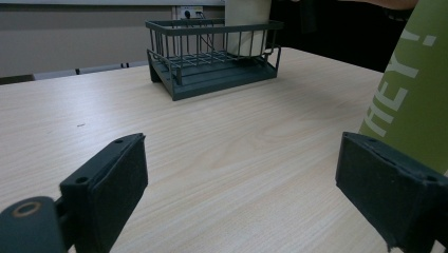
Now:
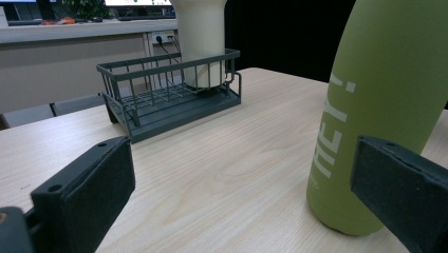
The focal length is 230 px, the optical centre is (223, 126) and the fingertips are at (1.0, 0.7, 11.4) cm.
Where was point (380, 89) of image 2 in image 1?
out of view
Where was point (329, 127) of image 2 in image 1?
[392, 85]
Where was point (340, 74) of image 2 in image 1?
[418, 29]
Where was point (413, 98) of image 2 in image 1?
out of view
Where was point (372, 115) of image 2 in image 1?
out of view
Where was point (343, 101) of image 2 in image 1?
[417, 57]
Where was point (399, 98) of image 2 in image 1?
out of view
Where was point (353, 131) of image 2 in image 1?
[422, 87]
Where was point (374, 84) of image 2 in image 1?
out of view
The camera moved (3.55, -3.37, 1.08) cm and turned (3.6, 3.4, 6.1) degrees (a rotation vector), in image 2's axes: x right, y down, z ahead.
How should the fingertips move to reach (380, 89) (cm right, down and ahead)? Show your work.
Match in image 1: out of view, so can't triangulate
Depth by eye ≈ 13.7 cm
Right of the camera ≈ 9.5 cm
Down from the camera ≈ -2.3 cm
From the fingertips = (right, down, depth) − fingertips = (9.5, -2.3, 13.7) − (1.0, 0.7, 11.4) = (8.5, -3.0, 2.3) cm
Between the fingers? no
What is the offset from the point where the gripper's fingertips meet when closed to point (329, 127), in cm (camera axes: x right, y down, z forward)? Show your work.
Match in image 1: (392, 85)
Lens distortion: small
Corrected for the turn = (392, 85) rotated by (-3.6, -3.4, -6.1) degrees = (366, 85)
Shift in y = 85 − 127 = -42 px
Pixels from centre = 85 − 126 = -41 px
Depth = (focal length × move down − pixels from centre × move ahead) / shift = (230 × (-3.37) − (-41) × 1.08) / (-42) = (-775.1 − (-44.28)) / (-42) = -730.82 / (-42) = 17.4 cm
Right of the camera = (x − centre x) × depth / focal length = (329 − 223) × 17.4 / 230 = 8.0 cm
Down from the camera = (y − centre y) × depth / focal length = (127 − 126) × 17.4 / 230 = 0.1 cm
From the fingertips = (right, down, depth) − fingertips = (8.0, 0.1, 17.4) − (1.0, 0.7, 11.4) = (7.0, -0.6, 6.0) cm
Between the fingers? no
